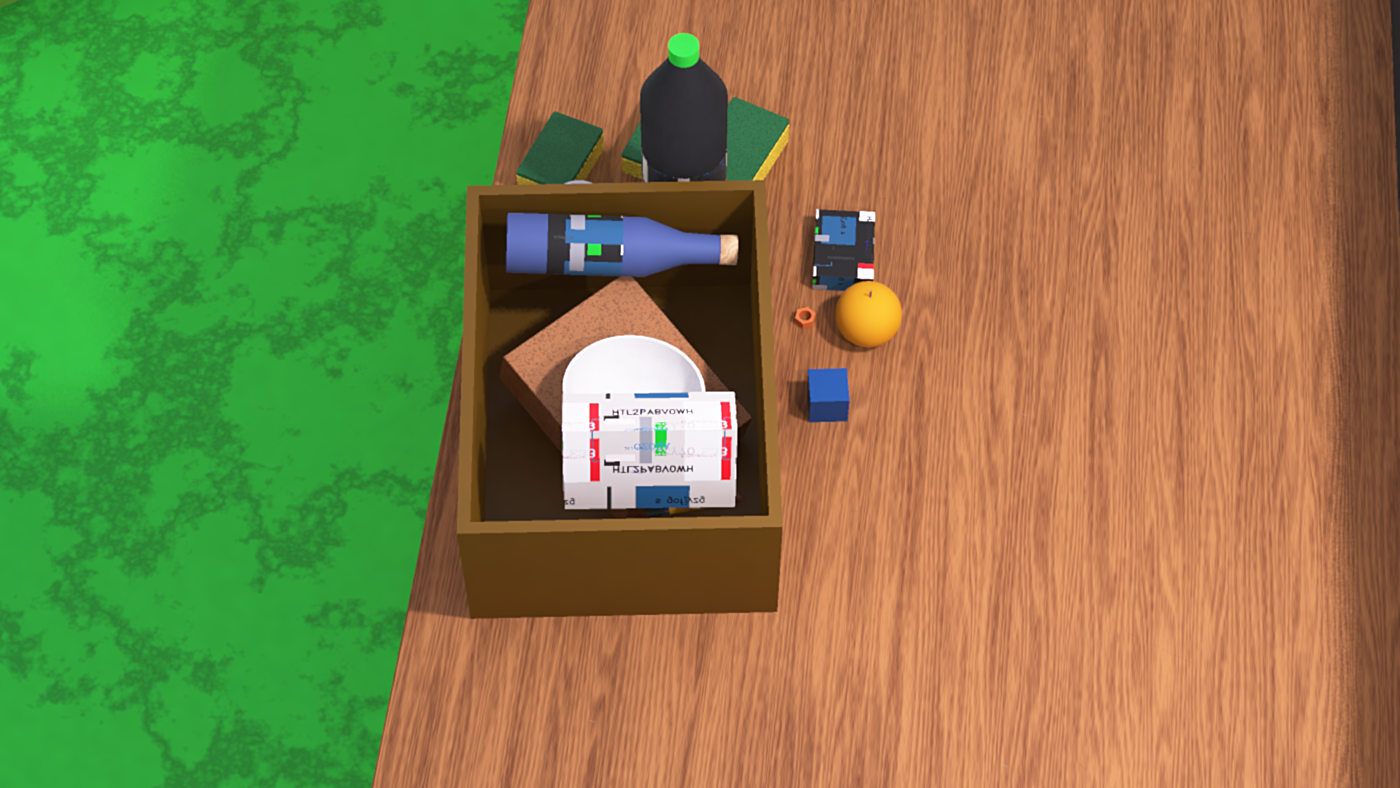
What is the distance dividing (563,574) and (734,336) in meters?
0.376

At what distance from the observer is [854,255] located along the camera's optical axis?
266.2cm

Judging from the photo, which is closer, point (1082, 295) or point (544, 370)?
point (544, 370)

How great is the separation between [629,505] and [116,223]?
5.504 feet

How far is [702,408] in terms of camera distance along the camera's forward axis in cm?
234.3

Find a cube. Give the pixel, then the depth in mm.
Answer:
[828, 395], 2552 mm

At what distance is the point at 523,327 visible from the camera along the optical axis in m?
2.640

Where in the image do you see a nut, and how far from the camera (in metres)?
(805, 313), 2.648 metres

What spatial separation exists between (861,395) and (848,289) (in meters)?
0.111

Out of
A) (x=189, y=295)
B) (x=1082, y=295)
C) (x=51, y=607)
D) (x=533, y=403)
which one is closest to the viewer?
(x=533, y=403)

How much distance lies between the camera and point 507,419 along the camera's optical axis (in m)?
2.579

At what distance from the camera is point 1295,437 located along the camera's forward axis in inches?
101.32

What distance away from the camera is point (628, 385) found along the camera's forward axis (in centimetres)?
250.0

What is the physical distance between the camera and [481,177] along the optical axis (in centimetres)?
384.2

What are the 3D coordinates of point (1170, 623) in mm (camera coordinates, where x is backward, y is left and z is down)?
(-2459, -459, 224)

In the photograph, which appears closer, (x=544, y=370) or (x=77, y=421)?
(x=544, y=370)

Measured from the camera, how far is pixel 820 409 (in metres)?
2.561

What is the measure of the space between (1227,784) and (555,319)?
2.734 feet

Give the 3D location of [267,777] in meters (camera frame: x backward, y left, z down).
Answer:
(-3.311, 0.569, 0.504)
